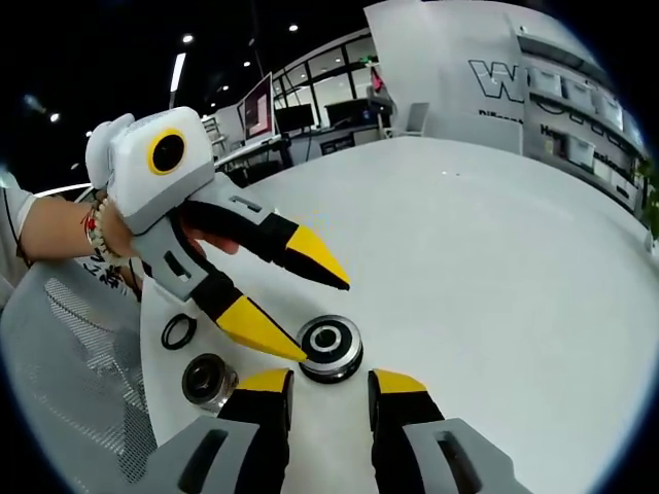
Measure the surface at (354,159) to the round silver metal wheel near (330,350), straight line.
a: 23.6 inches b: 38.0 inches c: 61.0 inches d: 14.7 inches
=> a
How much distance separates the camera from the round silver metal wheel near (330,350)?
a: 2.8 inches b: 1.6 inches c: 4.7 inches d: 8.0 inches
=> c
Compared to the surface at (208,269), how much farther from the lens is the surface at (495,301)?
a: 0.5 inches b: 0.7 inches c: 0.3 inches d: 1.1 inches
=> d
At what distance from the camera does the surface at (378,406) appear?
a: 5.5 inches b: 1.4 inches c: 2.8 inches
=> c
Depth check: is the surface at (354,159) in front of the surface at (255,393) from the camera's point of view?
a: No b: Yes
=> a
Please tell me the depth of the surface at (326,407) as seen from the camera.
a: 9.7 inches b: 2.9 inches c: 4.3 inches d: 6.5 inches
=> c
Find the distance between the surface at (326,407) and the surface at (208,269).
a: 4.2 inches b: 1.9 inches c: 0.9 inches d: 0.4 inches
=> a
